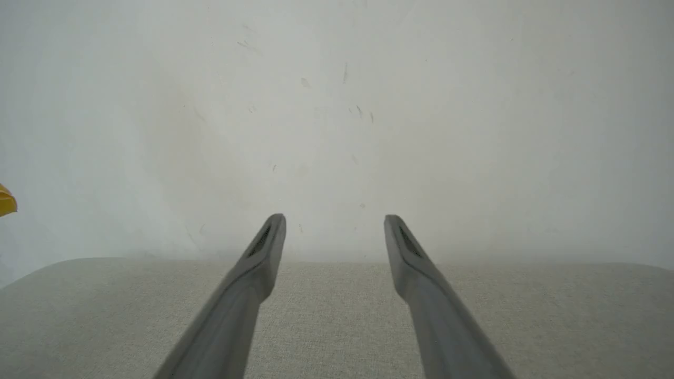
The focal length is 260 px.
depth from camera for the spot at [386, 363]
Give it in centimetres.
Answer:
Close to 22.0 cm.
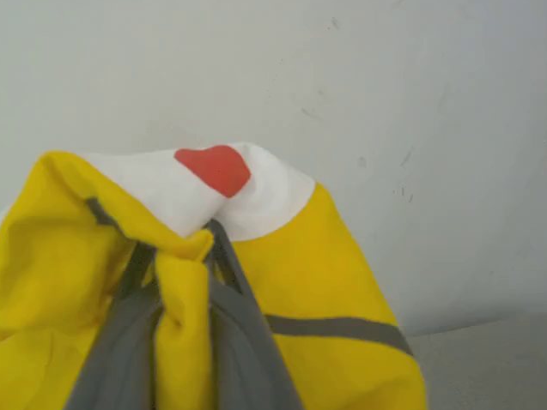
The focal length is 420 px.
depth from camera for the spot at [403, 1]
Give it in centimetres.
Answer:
Close to 41.2 cm.
